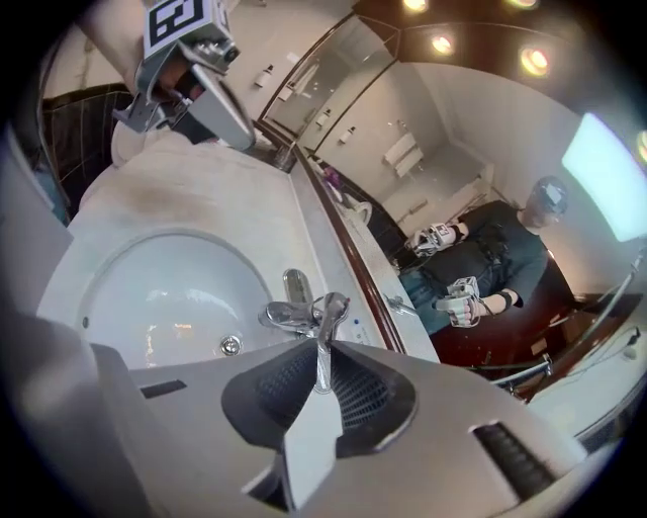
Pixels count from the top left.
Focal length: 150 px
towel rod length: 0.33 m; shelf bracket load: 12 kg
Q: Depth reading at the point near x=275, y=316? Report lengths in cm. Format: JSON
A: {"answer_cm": 17.7}
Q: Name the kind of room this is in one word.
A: Bathroom
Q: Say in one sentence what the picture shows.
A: A wide-angle view from a gripper shows a white sink with a shiny metal faucet, beside a mirror reflecting a person in dark clothes.
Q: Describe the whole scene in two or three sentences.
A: A round white basin with a metal faucet is set in a pale counter, with the gripper's grey body and jaws in the foreground. Another device with a black-and-white square marker is held above the counter at the upper left. A large mirror along the counter reflects a person in dark clothes with devices on both hands, under several warm ceiling lights.
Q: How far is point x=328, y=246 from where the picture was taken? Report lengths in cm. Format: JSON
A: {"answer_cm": 42.5}
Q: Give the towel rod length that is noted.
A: 0.33 m
